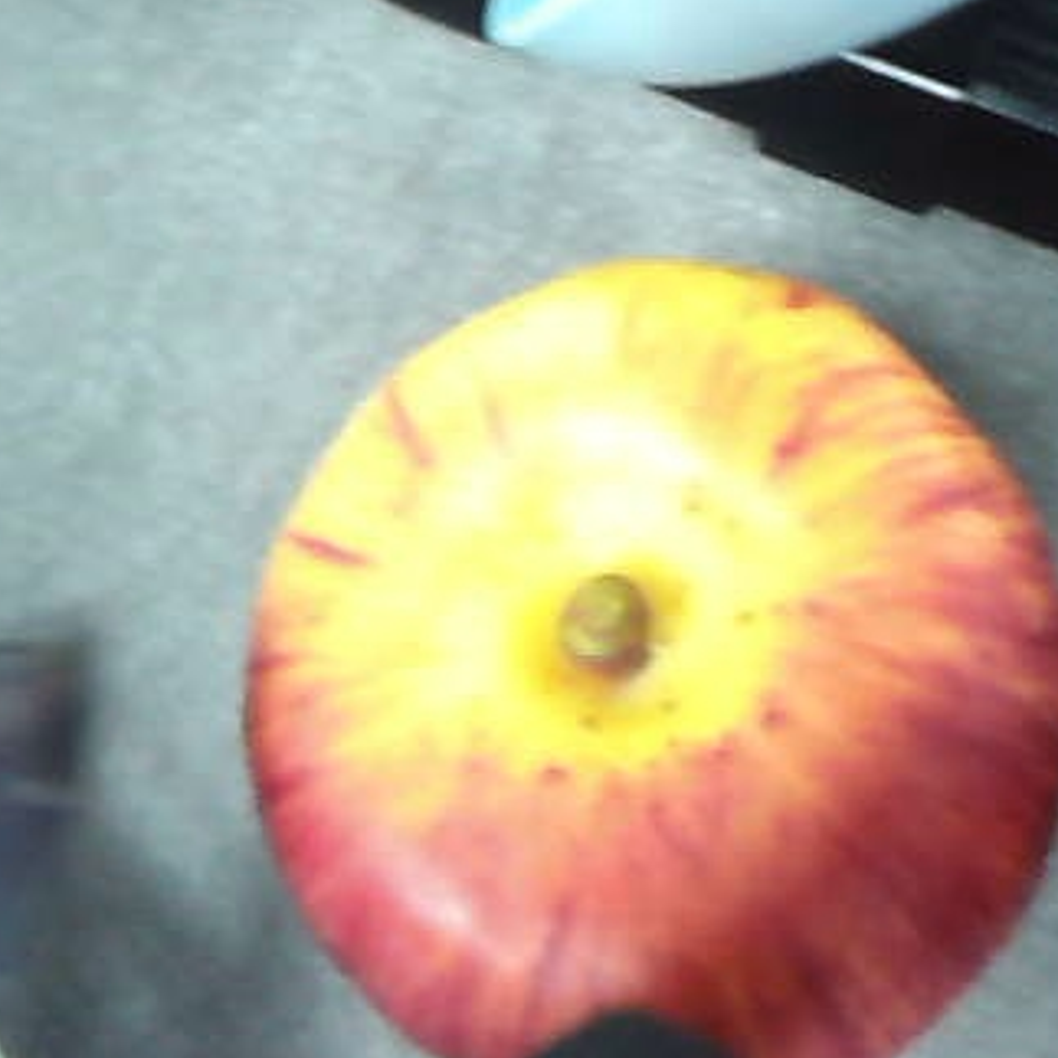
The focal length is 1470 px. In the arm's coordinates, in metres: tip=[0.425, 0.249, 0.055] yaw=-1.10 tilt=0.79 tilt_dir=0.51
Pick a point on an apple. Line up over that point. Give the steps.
Apple: at (660, 669)
Going straight down, the gripper lands at: (601, 634)
Gap right in the picture ≈ 0.006 m
Gap up in the picture ≈ -0.009 m
Picture right, in the arm's axes = (cos(yaw), sin(yaw)) = (cos(-1.10), sin(-1.10)) = (0.454, -0.891)
Picture up, in the arm's axes = (-sin(yaw), cos(yaw)) = (0.891, 0.454)
Move = gap right · picture right + gap up · picture up = 0.006 · (0.454, -0.891) + (-0.009) · (0.891, 0.454) = (-0.005, -0.009) m
Goal = tip + move = (0.425, 0.249) + (-0.005, -0.009) = (0.420, 0.240) m
Length of the move = √((-0.005)² + (-0.009)²) = 0.010 m
Already lined up (within 0.02 m)? 0.010 < 0.02, so yes
